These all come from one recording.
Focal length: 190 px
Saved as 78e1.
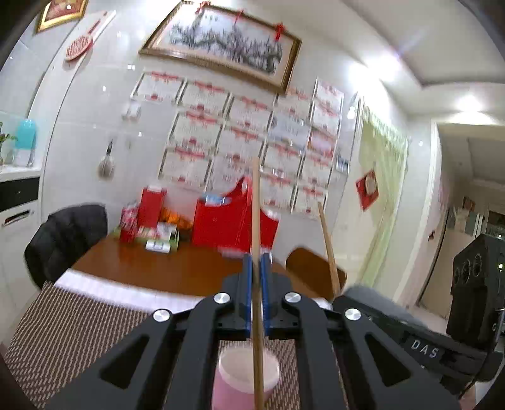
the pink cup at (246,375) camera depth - 18.3 cm
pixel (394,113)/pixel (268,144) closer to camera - Pixel (268,144)
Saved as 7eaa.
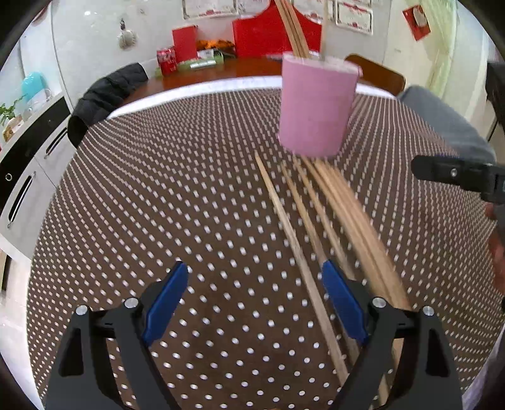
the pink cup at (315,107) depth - 15.6 cm
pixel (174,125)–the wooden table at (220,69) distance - 40.2 cm
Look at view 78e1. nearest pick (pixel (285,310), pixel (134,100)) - Pixel (285,310)
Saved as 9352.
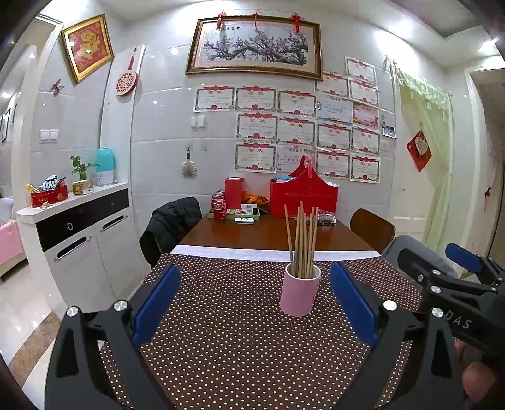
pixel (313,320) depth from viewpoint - 37.7 cm
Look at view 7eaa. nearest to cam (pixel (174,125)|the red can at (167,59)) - Pixel (174,125)
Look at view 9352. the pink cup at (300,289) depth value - 37.6 cm
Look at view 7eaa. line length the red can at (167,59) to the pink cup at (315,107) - 67.2 cm
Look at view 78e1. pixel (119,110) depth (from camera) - 77.1 cm
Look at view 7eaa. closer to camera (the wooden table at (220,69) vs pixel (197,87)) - Pixel (197,87)
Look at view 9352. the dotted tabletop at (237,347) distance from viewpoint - 30.3 cm
